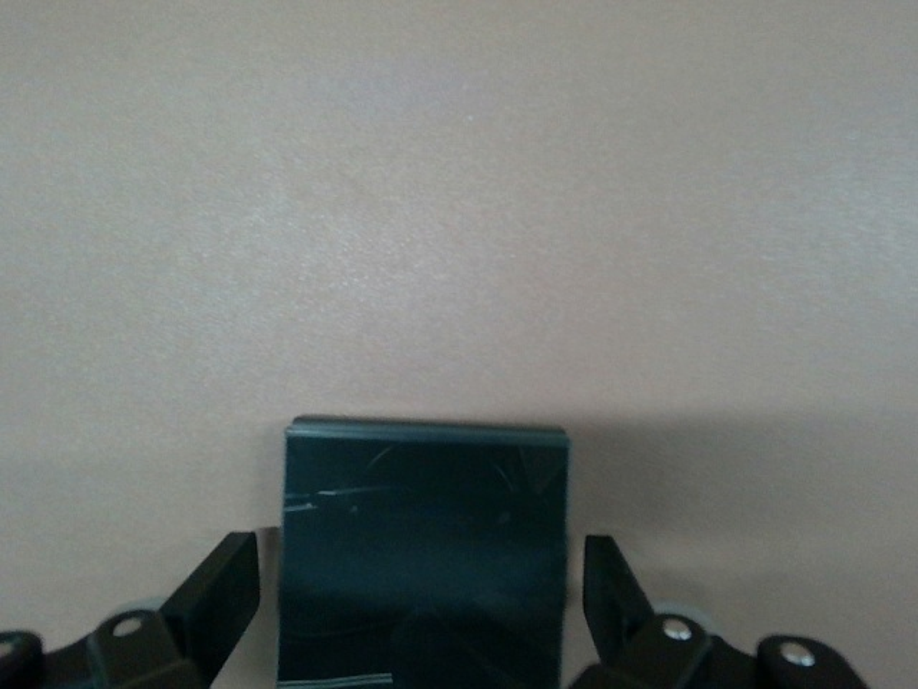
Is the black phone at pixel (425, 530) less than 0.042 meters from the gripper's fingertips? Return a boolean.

True

